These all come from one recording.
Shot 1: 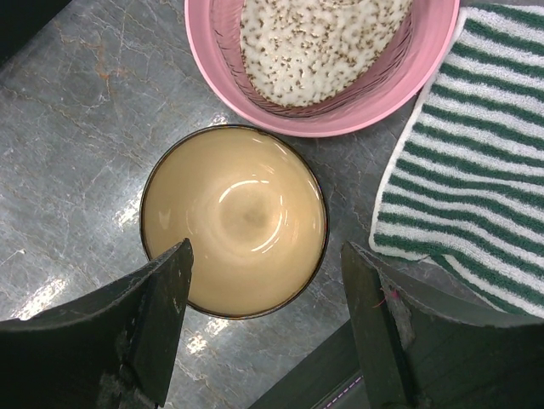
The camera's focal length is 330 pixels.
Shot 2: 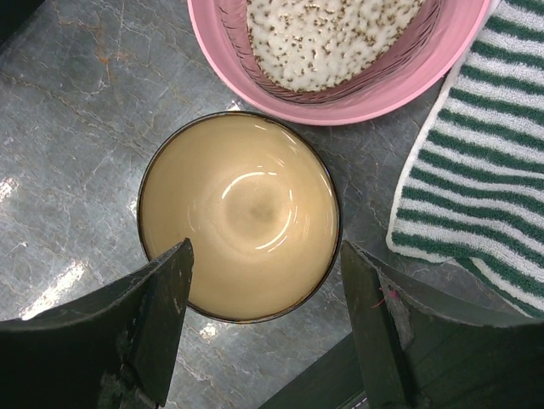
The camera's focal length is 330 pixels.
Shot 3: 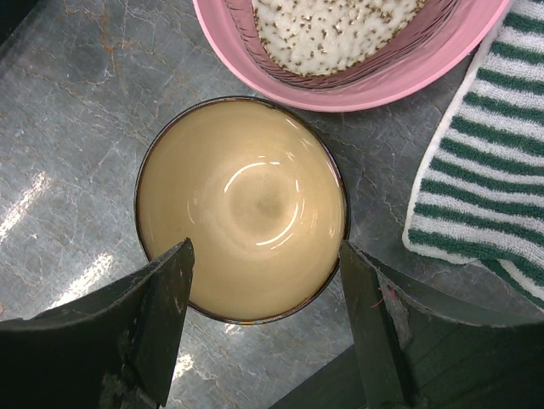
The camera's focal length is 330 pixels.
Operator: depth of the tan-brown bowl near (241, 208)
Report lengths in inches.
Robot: 9.6 inches
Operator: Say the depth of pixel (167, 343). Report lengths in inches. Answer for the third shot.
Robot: 4.3 inches
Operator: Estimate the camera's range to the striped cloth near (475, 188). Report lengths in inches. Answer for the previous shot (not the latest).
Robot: 8.8 inches
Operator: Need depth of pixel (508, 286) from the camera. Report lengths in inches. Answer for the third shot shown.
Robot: 8.6 inches
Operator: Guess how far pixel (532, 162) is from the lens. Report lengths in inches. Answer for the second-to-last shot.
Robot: 8.7 inches
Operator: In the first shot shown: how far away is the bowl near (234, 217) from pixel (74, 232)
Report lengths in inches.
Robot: 6.1 inches
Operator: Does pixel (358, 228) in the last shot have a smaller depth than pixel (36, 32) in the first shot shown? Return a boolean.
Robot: true
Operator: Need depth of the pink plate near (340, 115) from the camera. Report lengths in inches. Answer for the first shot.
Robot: 9.9 inches
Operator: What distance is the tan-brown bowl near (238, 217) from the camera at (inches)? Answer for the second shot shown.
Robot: 10.2 inches
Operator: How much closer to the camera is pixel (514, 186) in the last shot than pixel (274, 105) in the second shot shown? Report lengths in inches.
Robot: 1.6 inches
